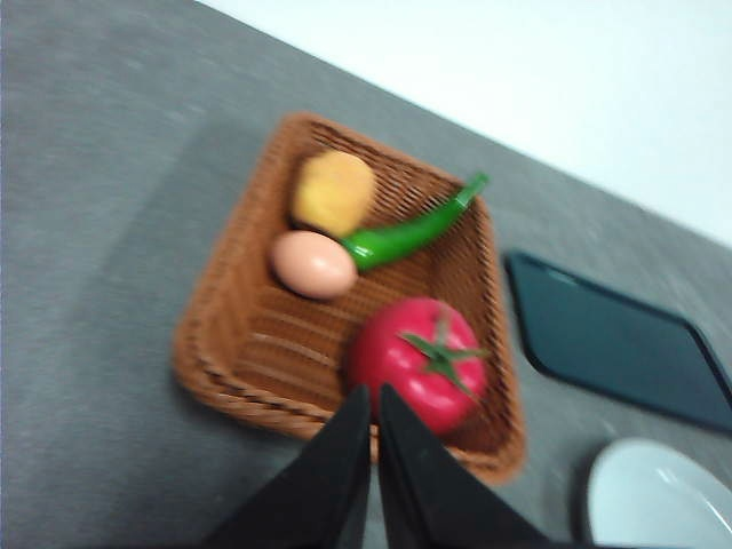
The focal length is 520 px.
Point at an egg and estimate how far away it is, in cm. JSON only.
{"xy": [312, 262], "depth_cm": 34.3}
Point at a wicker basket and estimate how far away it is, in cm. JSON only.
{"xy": [229, 333], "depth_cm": 29.8}
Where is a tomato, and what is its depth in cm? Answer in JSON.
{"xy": [419, 364], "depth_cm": 28.4}
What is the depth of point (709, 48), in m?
0.69
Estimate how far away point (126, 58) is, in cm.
49.4
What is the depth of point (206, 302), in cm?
26.2
